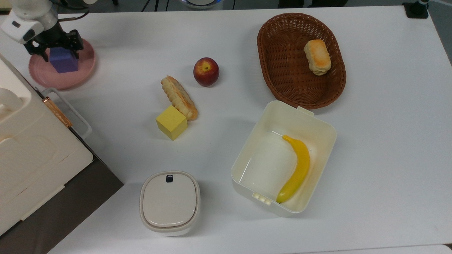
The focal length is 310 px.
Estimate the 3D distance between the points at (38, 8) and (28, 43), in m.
0.17
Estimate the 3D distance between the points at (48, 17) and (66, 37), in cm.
11.0
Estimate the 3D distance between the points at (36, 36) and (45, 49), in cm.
7.8
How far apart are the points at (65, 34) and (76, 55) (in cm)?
8.3
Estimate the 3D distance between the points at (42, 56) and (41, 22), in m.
0.19
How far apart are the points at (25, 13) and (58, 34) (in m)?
0.11
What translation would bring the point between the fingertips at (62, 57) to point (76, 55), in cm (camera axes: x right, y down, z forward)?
4.8, -0.4, -1.1
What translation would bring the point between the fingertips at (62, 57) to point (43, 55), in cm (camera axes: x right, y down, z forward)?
-3.2, 0.3, -4.3
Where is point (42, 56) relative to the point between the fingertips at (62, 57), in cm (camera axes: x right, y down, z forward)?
-3.5, 0.6, -4.1
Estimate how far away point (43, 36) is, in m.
0.80
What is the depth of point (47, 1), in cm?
74.0
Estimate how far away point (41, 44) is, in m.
0.86
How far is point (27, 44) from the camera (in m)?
0.85
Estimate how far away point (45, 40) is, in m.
0.82
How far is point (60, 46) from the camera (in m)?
0.88
